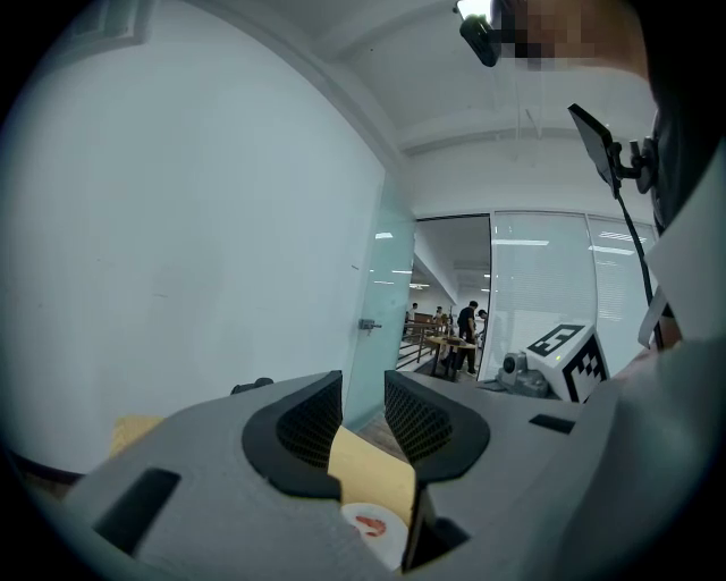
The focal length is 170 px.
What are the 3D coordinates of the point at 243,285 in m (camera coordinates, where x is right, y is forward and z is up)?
(-0.523, 0.658, 0.013)

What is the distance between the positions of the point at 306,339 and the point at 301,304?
21.6 centimetres

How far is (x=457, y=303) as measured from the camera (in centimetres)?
331.5

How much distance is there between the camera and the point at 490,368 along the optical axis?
129.5 centimetres

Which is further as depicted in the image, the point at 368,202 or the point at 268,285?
the point at 368,202

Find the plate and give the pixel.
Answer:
(394, 542)

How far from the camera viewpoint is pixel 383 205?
4.573ft

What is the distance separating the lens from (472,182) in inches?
65.92

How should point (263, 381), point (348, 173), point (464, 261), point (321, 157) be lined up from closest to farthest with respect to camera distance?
point (263, 381) < point (321, 157) < point (348, 173) < point (464, 261)

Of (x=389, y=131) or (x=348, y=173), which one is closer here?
(x=348, y=173)

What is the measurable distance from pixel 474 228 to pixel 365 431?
2.57 m

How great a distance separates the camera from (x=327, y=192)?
987 millimetres

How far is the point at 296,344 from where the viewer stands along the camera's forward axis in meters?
0.90

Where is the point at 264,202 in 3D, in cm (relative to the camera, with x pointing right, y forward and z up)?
(-46.4, 69.4, 40.6)

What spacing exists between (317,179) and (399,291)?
124.5 centimetres

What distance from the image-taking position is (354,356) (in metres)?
1.19

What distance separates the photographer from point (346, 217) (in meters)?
1.15

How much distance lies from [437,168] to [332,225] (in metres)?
1.93
